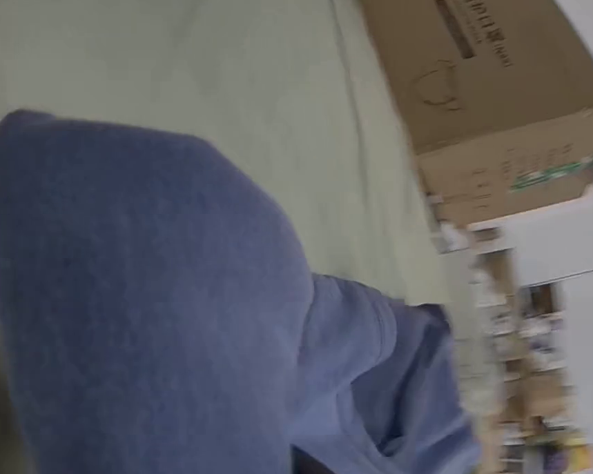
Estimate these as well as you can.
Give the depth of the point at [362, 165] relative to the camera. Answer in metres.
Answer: 0.373 metres.
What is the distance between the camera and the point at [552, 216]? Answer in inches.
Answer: 92.5 inches.
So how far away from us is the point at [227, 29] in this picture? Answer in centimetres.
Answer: 19.3 centimetres.
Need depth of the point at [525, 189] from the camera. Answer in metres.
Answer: 0.977 metres.
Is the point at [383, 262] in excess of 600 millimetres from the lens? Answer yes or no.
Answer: No.
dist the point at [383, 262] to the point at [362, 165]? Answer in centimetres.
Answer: 9.3 centimetres.
